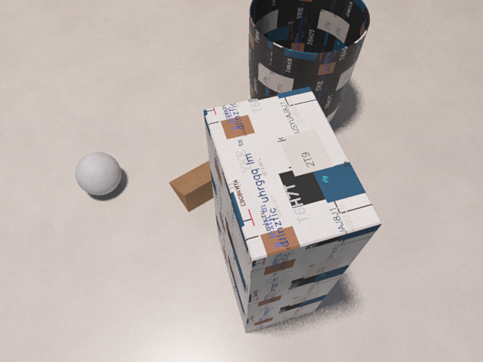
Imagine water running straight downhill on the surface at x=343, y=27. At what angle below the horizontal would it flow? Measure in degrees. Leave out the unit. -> 89
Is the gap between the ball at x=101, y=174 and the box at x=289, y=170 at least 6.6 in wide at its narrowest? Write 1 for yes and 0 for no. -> 0
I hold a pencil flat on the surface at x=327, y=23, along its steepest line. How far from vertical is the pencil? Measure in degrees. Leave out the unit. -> 1
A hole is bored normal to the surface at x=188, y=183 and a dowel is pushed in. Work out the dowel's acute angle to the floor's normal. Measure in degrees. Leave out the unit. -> 40
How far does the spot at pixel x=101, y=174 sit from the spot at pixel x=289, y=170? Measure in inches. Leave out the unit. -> 8.6
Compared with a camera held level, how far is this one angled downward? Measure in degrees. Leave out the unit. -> 59
